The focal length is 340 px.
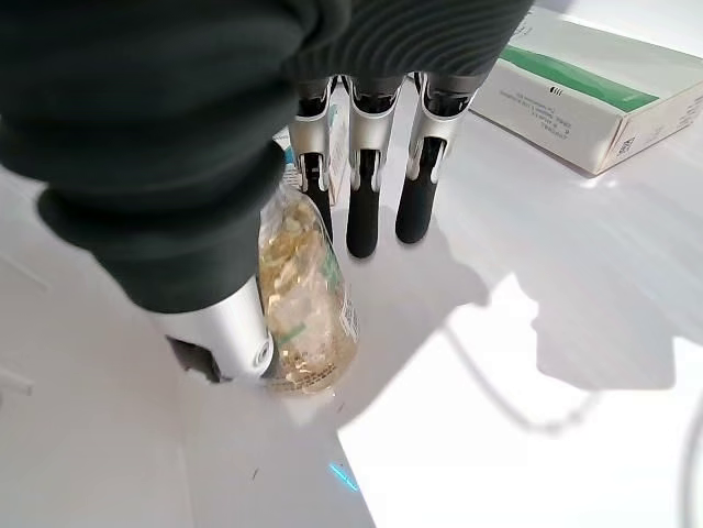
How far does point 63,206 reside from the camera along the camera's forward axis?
0.153 feet

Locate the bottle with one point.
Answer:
[303,312]
